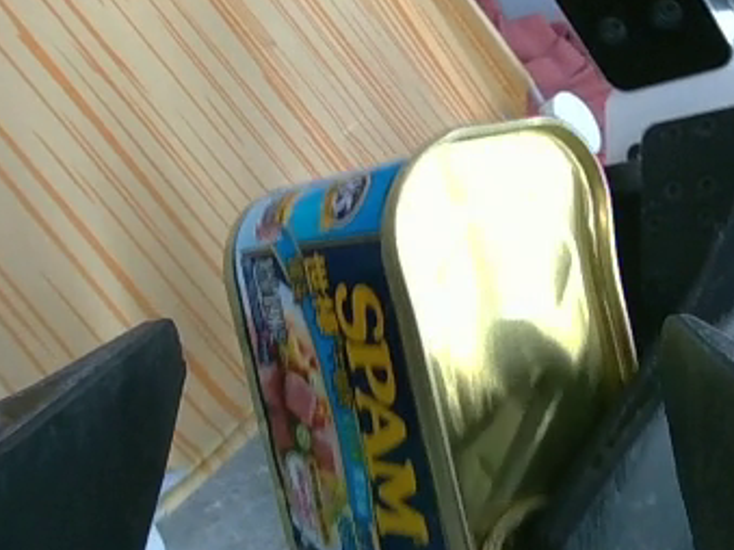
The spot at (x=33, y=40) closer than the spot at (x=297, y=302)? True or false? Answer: False.
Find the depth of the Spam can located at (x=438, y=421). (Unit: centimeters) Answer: Roughly 12.3 cm.
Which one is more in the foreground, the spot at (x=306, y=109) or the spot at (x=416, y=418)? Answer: The spot at (x=416, y=418), by the look of it.
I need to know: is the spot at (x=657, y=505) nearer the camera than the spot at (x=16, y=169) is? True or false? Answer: True.
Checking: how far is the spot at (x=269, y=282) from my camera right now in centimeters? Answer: Around 14.5 cm.
